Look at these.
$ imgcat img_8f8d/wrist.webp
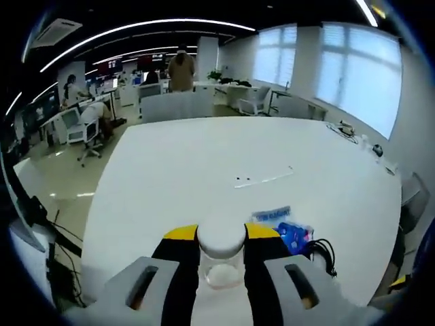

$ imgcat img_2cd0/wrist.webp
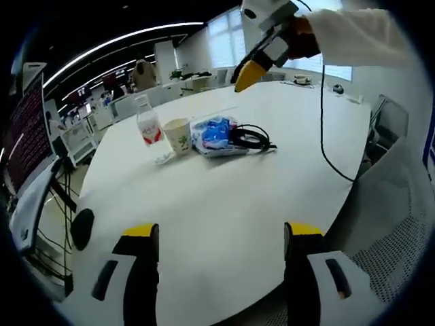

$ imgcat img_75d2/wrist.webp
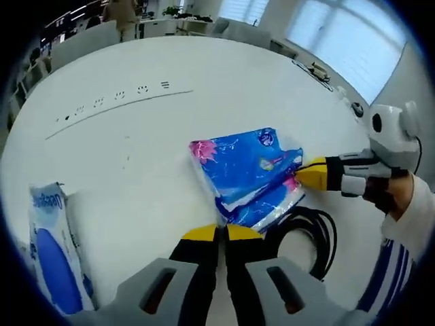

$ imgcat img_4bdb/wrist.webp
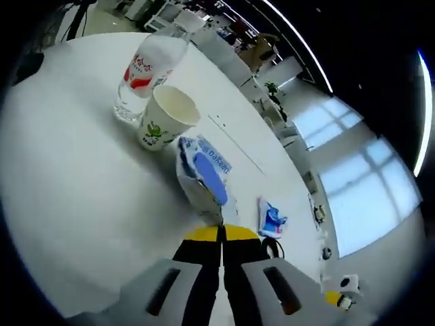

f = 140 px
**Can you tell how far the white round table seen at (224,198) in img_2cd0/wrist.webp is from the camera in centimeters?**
24.5cm.

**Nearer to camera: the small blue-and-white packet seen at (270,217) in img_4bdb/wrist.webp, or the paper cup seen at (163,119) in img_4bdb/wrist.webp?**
The paper cup.

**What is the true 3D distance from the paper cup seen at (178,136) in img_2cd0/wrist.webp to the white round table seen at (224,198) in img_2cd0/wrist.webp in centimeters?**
18.4cm.

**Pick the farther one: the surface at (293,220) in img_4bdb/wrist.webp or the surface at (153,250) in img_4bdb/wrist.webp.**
The surface at (293,220) in img_4bdb/wrist.webp.

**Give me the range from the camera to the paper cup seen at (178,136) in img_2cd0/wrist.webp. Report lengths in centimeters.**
32.9cm.

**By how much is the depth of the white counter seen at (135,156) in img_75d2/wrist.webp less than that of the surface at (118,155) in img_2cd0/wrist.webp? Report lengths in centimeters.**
28.7cm.

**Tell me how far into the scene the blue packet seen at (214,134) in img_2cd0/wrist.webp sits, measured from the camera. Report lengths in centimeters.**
38.8cm.

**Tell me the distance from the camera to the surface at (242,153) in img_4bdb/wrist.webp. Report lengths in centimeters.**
43.8cm.

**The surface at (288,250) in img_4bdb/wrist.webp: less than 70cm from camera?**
Yes.

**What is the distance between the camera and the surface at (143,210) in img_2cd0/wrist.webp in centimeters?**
23.3cm.

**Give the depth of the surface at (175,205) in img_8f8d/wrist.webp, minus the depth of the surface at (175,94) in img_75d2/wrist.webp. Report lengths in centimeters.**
13.6cm.

